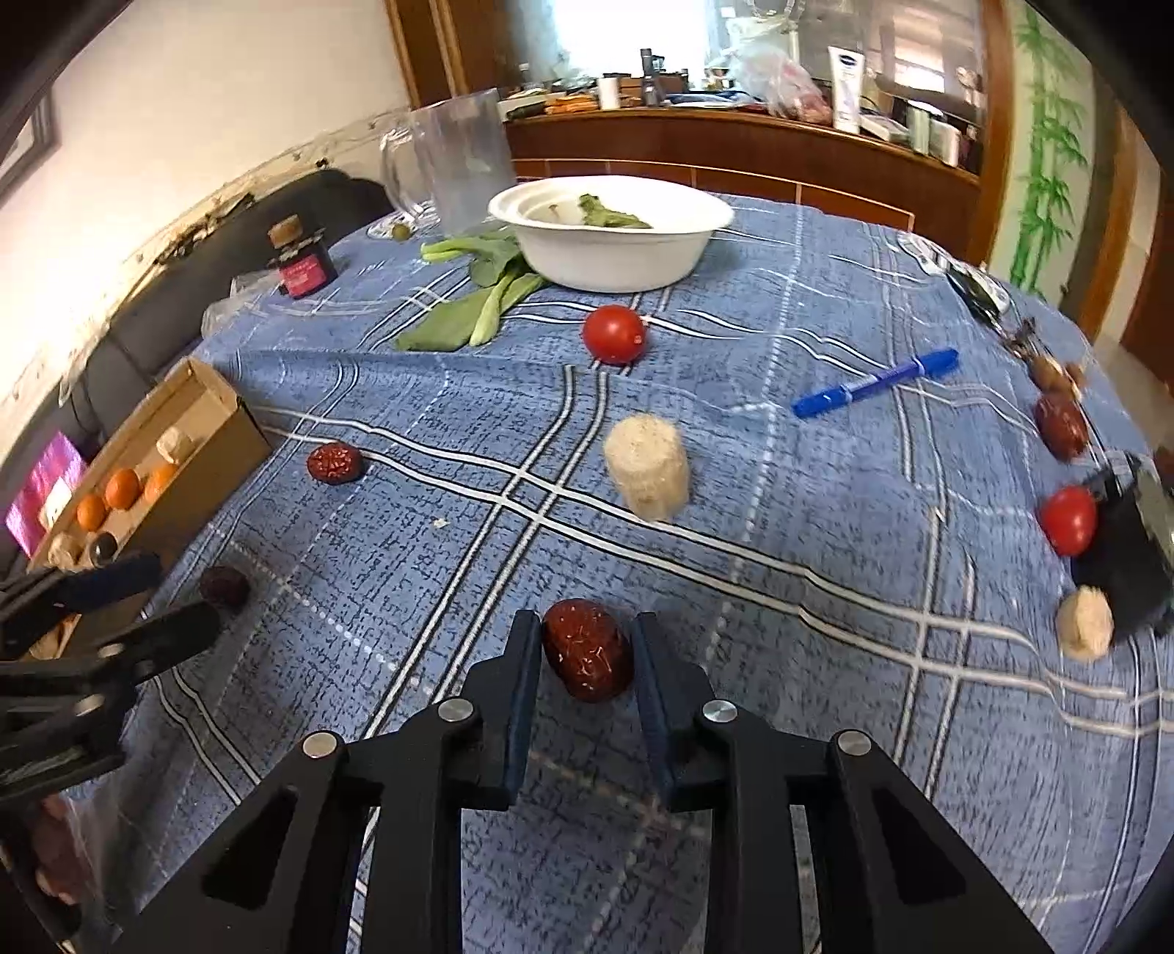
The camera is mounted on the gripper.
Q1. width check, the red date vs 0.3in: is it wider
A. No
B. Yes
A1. B.

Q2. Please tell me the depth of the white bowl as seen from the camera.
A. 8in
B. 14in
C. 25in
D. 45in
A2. A.

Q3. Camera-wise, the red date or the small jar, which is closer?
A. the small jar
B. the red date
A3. B.

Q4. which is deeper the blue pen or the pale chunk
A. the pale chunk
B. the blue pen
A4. B.

